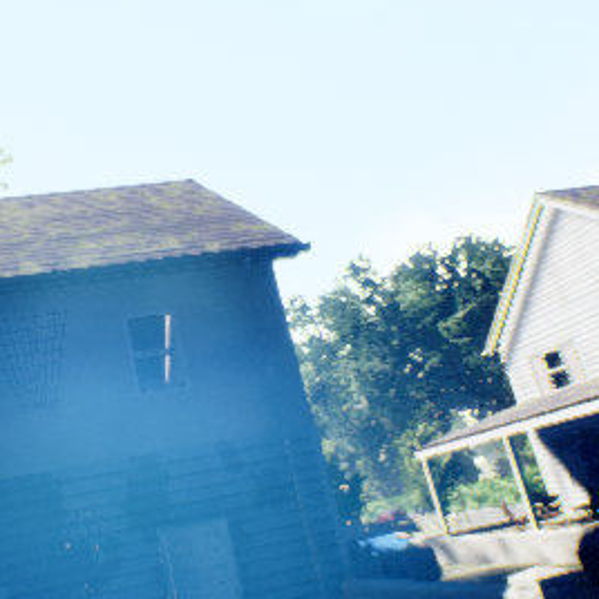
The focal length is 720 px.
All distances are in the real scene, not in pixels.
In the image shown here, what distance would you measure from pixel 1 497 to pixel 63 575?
1.62 metres

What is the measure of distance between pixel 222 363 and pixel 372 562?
323 inches

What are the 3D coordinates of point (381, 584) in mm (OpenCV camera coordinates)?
(1130, 4353, 11220)

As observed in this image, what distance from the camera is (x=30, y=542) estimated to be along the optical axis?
1077 cm

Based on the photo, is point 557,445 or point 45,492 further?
point 557,445

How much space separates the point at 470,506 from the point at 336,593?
76.7m

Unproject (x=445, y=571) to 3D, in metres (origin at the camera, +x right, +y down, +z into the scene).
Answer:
(4.22, 8.40, 23.15)

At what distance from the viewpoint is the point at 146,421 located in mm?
12164

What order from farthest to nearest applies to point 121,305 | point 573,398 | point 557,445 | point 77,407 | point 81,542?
1. point 557,445
2. point 573,398
3. point 121,305
4. point 77,407
5. point 81,542

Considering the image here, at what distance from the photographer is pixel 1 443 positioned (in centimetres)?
1112

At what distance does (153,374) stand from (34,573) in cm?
1211

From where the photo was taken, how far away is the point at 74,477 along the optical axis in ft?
37.3

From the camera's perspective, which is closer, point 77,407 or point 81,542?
point 81,542

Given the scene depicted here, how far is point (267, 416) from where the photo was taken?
13.0 m

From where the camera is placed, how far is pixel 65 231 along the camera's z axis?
14852 millimetres

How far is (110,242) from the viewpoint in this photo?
14048 mm

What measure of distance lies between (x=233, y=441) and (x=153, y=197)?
7860 mm

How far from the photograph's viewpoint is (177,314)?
13.1 meters

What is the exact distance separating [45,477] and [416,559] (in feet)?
35.3

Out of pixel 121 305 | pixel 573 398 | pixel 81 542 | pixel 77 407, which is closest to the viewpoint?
pixel 81 542

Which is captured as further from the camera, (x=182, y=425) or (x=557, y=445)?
(x=557, y=445)

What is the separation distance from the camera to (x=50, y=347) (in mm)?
11985

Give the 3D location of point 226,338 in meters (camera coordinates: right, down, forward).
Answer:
(-1.43, 0.75, 13.25)
